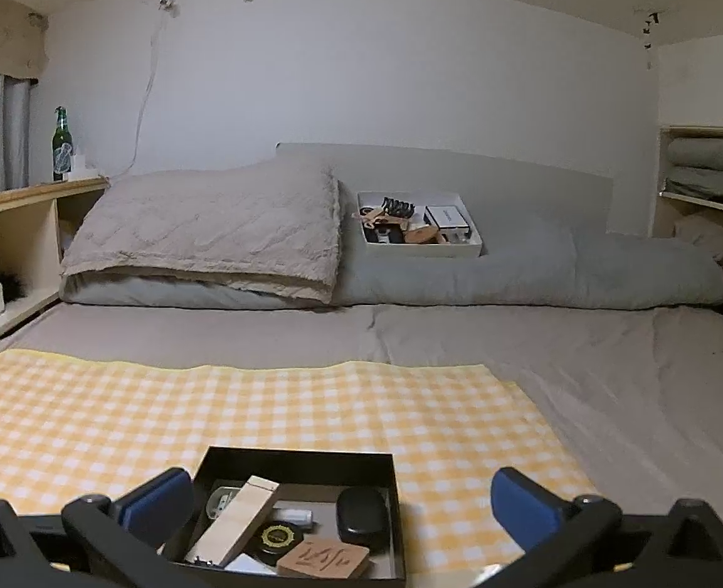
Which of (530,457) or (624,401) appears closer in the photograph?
(530,457)

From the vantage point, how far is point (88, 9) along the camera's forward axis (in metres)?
1.172

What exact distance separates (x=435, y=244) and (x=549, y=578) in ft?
3.867

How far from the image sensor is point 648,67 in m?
1.399

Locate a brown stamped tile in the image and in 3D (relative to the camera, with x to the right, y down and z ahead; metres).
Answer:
[323,561], at (-0.031, 0.227, 0.353)

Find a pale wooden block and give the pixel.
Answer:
(239, 520)

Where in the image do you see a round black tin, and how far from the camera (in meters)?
(279, 539), 0.392 meters

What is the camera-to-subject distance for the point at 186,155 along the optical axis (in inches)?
53.74

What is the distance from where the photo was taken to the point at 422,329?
103.6 cm

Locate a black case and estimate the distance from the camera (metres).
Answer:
(361,514), 0.419 metres

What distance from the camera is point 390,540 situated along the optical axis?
405 millimetres

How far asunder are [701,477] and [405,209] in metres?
1.039

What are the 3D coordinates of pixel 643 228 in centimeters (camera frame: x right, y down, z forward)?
(110.0, -29.1, 158.5)

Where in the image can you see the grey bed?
(618, 373)

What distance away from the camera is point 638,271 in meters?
1.239

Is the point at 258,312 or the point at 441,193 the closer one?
the point at 258,312

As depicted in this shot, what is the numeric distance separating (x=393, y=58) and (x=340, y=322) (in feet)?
2.887

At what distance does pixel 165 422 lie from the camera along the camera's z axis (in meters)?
0.621

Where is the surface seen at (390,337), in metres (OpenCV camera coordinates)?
(0.062, 0.092, 0.984)

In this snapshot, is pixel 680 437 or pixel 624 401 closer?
pixel 680 437

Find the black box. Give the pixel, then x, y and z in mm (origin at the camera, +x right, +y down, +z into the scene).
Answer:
(298,460), at (-66, 174, 464)

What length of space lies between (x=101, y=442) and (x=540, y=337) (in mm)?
904

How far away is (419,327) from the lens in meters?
1.048
